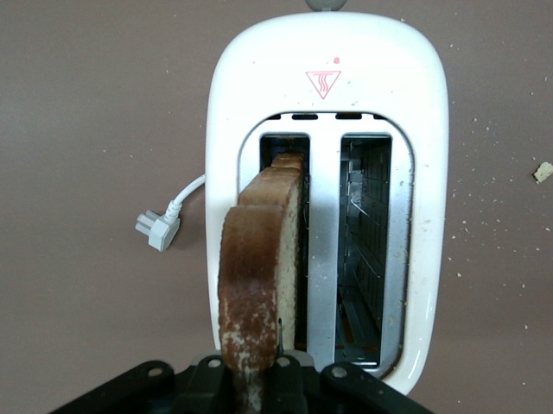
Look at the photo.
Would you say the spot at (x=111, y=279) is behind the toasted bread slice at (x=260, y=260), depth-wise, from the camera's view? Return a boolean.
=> true
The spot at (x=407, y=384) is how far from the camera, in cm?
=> about 18.6 cm
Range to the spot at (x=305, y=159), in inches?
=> about 7.7 in
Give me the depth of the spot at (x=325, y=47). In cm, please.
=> about 16.1 cm
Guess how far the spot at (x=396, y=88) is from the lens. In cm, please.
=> about 16.2 cm
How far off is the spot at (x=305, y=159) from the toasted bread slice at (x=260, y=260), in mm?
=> about 104 mm
